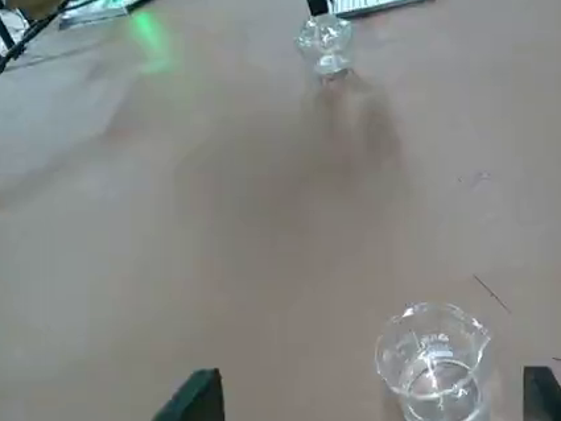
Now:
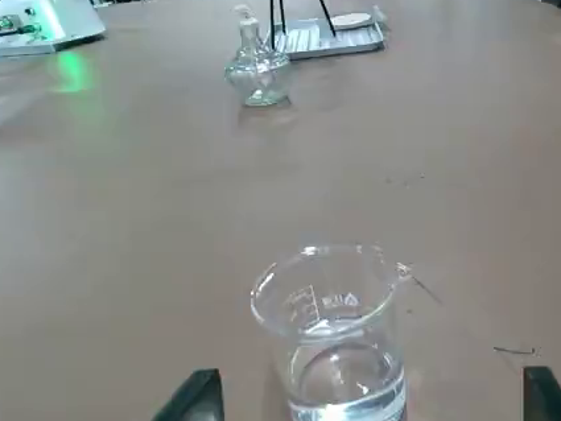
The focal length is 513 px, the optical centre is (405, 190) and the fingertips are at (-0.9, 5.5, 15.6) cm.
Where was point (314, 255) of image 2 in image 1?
[413, 314]
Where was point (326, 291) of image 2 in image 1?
[424, 332]
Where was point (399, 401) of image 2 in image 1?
[483, 408]
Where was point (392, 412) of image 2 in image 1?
[479, 416]
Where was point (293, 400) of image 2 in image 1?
[406, 407]
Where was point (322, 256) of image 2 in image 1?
[420, 314]
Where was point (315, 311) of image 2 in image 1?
[417, 347]
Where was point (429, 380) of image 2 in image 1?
[505, 386]
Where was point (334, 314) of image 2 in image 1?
[431, 347]
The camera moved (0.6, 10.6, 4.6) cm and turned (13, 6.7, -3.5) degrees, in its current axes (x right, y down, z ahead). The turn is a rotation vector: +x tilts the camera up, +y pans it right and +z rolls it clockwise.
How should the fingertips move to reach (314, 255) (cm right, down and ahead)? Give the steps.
In image 1: (413, 314)
Lens distortion: small
Corrected for the turn = (413, 314) rotated by (-13, -6.7, 3.5) degrees = (339, 446)
Parallax in y = 446 - 255 = 191 px
Pixels from centre = 446 - 190 = 256 px
Depth = (focal length * move down - pixels from centre * move ahead) / parallax = (513 * 10.6 - 256 * 4.6) / 191 = (5437.8 - 1177.6) / 191 = 4260.2 / 191 = 22.3 cm
Right of the camera = (x - centre x) * depth / focal length = (314 - 405) * 22.3 / 513 = -4.0 cm
Down from the camera = (y - centre y) * depth / focal length = (255 - 190) * 22.3 / 513 = 2.8 cm
Offset = (right, down, depth) - fingertips = (-4.0, 2.8, 22.3) - (-0.9, 5.5, 15.6) = (-3.1, -2.7, 6.7) cm
Would the fingertips close on that exact spot? no
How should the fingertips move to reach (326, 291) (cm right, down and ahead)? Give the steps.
In image 1: (424, 332)
Lens distortion: small
Corrected for the turn = (424, 332) rotated by (-13, -6.7, 3.5) degrees = (349, 468)
Parallax in y = 468 - 291 = 177 px
Pixels from centre = 468 - 190 = 278 px
Depth = (focal length * move down - pixels from centre * move ahead) / parallax = (513 * 10.6 - 278 * 4.6) / 177 = (5437.8 - 1278.8) / 177 = 4159 / 177 = 23.5 cm
Right of the camera = (x - centre x) * depth / focal length = (326 - 405) * 23.5 / 513 = -3.6 cm
Down from the camera = (y - centre y) * depth / focal length = (291 - 190) * 23.5 / 513 = 4.6 cm
Offset = (right, down, depth) - fingertips = (-3.6, 4.6, 23.5) - (-0.9, 5.5, 15.6) = (-2.7, -0.9, 7.9) cm
Would the fingertips close on that exact spot? no
